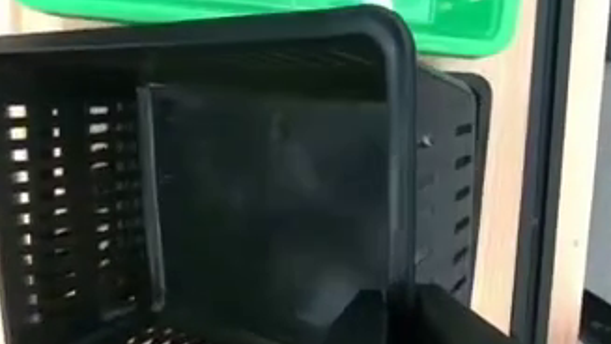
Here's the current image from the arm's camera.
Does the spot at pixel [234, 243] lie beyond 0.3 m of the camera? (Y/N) N.
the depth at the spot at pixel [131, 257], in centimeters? 21.9 cm.
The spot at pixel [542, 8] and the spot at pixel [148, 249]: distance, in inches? 8.6 in.
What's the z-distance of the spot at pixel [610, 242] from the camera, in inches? 46.6 in.
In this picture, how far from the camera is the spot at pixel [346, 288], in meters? 0.181 m.
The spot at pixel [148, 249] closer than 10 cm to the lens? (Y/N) N.
